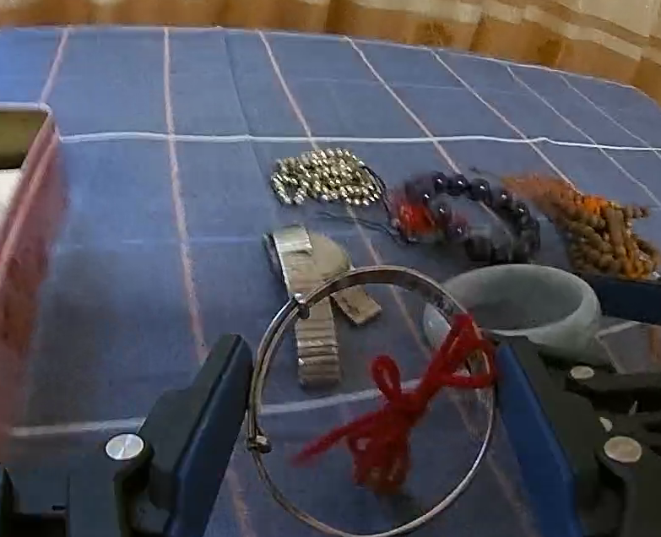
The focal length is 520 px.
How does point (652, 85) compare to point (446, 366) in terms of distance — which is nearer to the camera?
point (446, 366)

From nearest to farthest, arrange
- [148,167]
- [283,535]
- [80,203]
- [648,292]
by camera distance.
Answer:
[283,535], [648,292], [80,203], [148,167]

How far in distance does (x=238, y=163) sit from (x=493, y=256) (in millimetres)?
147

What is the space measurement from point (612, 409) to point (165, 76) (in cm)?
34.5

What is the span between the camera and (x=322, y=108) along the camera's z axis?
1.156 ft

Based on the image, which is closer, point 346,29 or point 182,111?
point 182,111

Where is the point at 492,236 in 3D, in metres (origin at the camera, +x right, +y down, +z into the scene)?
(0.088, -0.016, 0.274)

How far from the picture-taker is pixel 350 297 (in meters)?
0.220

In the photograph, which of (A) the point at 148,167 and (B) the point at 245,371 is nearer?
(B) the point at 245,371

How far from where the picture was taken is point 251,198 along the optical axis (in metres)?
0.262

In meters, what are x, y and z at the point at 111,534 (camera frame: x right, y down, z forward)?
(-0.030, 0.037, 0.060)

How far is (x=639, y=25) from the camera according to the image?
99.0cm

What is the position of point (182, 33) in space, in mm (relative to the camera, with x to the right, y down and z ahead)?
(-132, -200, 405)

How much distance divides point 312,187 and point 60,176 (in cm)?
13.0

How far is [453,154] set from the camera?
1.112 feet

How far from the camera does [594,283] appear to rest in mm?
206

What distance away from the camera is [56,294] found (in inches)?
7.57

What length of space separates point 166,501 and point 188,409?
20 mm

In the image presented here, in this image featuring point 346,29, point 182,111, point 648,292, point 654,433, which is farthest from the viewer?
point 346,29

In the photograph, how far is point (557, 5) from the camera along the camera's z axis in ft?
3.123

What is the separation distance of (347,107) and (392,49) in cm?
15.8

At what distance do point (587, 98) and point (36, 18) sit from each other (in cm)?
76.9

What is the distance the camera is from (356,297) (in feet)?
0.722
